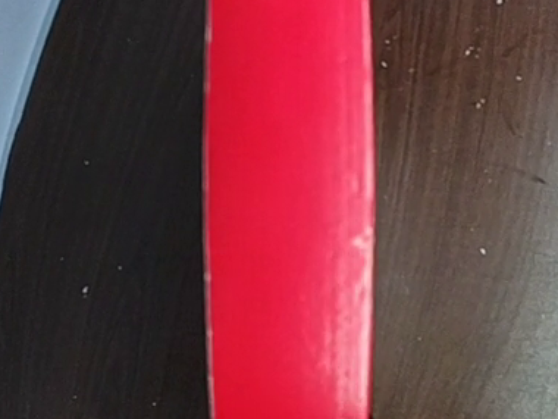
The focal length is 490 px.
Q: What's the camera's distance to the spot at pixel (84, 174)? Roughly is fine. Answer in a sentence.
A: The distance from the camera to the spot at pixel (84, 174) is 20 inches.
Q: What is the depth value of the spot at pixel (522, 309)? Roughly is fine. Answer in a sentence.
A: The spot at pixel (522, 309) has a depth from the camera of 14 inches.
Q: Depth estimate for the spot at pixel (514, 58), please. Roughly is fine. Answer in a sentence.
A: The picture puts the spot at pixel (514, 58) at a depth of 15 inches.
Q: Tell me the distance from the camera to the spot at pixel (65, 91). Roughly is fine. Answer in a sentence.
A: The spot at pixel (65, 91) is at a depth of 21 inches.
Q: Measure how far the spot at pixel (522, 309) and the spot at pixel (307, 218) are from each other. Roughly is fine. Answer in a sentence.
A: The spot at pixel (307, 218) lies at a distance from the spot at pixel (522, 309) of about 15 inches.
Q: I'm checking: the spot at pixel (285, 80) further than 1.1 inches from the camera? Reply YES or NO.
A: YES
